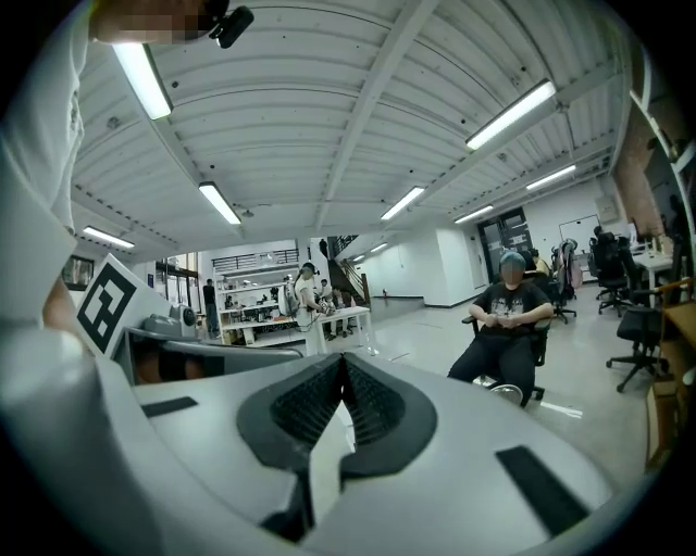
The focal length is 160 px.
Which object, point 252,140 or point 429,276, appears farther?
point 429,276

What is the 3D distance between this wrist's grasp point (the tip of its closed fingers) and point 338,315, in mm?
2289

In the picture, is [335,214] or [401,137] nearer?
[401,137]

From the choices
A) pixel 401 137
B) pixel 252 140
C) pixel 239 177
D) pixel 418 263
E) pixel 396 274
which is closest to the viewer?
pixel 252 140

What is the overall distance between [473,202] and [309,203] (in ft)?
14.16

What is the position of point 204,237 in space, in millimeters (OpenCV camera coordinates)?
(-3510, -946, 3337)

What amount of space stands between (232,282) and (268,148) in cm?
294.7

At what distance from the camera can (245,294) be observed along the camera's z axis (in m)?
3.54

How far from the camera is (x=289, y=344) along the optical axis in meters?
3.53

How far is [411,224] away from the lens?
5.04m

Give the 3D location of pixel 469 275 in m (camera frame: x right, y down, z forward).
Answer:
(3.952, 0.015, 4.490)

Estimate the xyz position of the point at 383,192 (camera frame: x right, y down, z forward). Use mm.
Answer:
(766, -1638, 3024)

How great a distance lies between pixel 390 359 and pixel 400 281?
399.4 cm

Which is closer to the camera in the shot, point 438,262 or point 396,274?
point 438,262

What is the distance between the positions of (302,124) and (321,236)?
2.98 meters

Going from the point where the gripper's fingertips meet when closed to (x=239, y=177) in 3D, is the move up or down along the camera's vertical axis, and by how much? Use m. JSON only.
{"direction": "up", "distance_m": 1.443}

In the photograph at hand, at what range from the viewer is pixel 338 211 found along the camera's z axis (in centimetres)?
360.2

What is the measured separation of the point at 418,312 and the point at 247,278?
477.8 cm

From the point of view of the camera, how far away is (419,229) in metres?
4.83

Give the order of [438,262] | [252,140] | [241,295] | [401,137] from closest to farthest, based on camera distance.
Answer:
1. [252,140]
2. [401,137]
3. [241,295]
4. [438,262]

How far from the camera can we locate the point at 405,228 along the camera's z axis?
201.52 inches

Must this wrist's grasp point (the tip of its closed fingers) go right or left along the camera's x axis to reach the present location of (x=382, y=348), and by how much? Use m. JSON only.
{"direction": "right", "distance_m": 0.653}

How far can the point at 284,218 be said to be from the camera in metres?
3.48

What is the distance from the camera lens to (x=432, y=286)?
4.72 m

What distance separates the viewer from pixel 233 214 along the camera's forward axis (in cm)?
218.7

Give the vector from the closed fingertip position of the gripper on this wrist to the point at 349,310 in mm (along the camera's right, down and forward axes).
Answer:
(84, 519, 2513)

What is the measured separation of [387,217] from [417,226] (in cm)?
217.1
